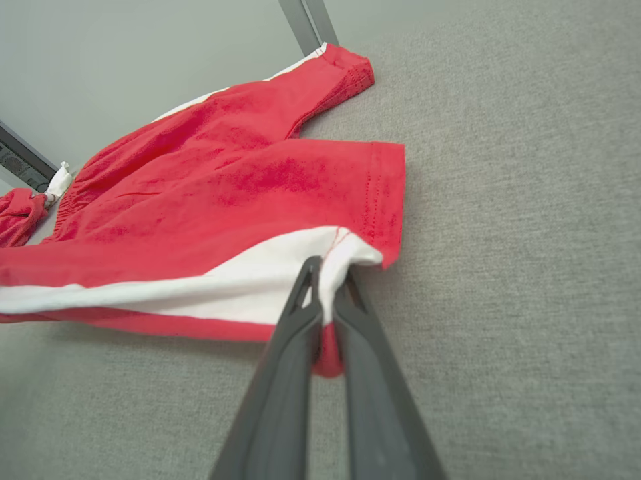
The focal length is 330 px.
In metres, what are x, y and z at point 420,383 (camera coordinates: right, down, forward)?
(0.039, 0.056, 0.130)

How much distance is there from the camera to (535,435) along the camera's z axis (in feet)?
0.351

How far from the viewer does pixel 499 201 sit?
0.157 m

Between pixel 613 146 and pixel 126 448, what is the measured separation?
0.949 feet

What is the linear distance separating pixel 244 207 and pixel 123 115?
89.2 centimetres

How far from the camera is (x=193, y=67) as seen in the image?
0.736m

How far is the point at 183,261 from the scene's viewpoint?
0.176m

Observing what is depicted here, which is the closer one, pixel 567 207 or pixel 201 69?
pixel 567 207

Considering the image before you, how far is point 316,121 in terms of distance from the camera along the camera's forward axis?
0.882 feet

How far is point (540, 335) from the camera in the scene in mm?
121

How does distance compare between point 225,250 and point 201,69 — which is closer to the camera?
point 225,250

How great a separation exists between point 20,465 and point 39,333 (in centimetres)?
10.1

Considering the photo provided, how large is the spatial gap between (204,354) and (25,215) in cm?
44.8

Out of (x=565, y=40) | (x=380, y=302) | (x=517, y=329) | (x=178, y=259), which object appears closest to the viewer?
(x=517, y=329)

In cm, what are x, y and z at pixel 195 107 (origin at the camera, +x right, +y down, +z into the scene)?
(-11.2, -11.9, 29.5)

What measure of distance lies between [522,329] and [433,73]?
19.9 cm

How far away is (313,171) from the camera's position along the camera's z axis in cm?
18.0

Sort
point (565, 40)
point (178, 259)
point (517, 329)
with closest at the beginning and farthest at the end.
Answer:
point (517, 329) → point (178, 259) → point (565, 40)

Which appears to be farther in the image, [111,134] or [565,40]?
[111,134]

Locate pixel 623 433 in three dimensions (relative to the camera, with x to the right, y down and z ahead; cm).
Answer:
(9.2, 5.9, 9.8)

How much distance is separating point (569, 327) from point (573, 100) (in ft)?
0.423

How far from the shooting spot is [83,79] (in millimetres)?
802

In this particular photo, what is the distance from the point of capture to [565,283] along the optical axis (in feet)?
0.414
